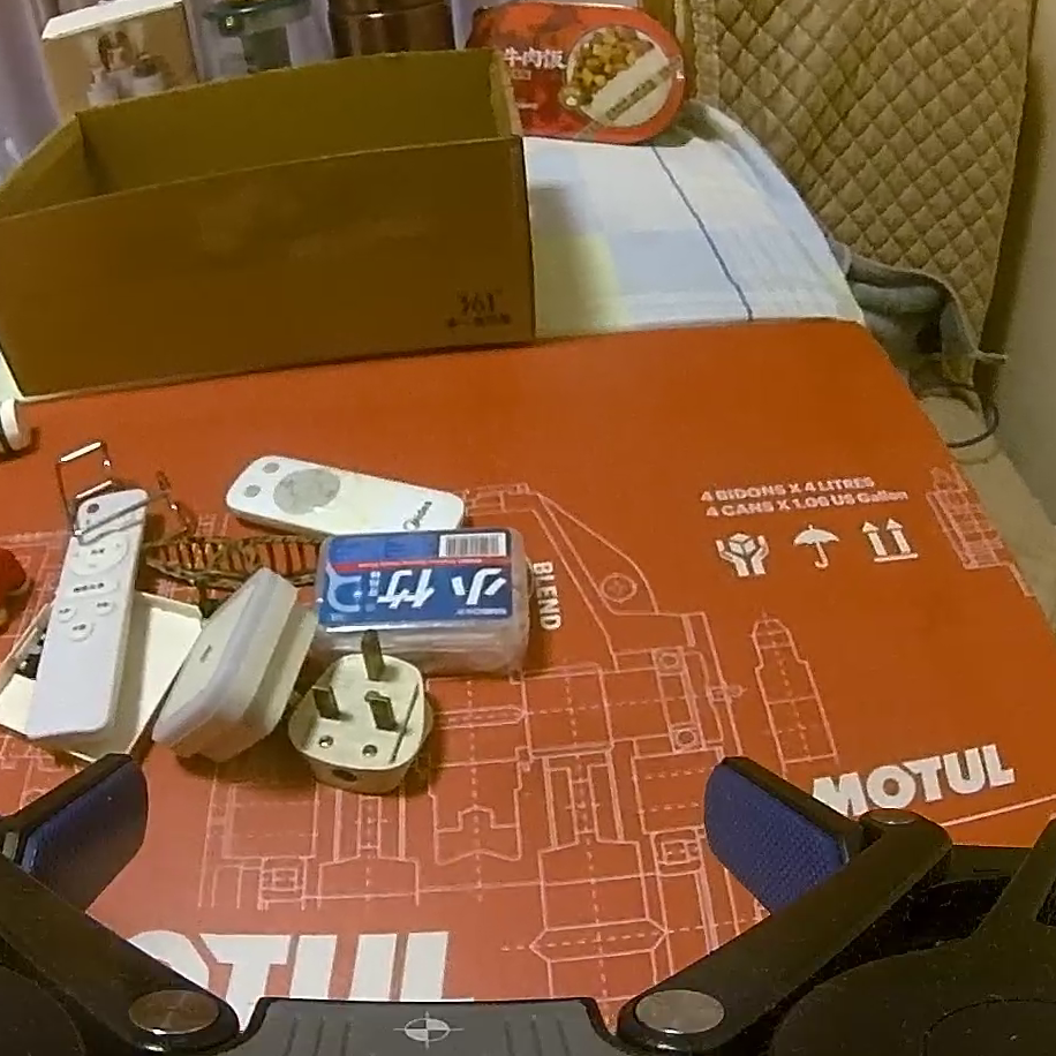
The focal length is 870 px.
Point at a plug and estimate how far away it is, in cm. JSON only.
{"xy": [364, 722], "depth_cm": 30.6}
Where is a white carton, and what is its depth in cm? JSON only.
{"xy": [115, 53], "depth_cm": 62.5}
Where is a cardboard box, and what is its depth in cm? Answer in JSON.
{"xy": [265, 266], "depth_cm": 44.9}
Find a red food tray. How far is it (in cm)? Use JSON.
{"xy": [589, 69], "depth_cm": 66.2}
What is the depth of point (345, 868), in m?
0.29
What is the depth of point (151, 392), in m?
0.51
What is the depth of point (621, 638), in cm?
34.2
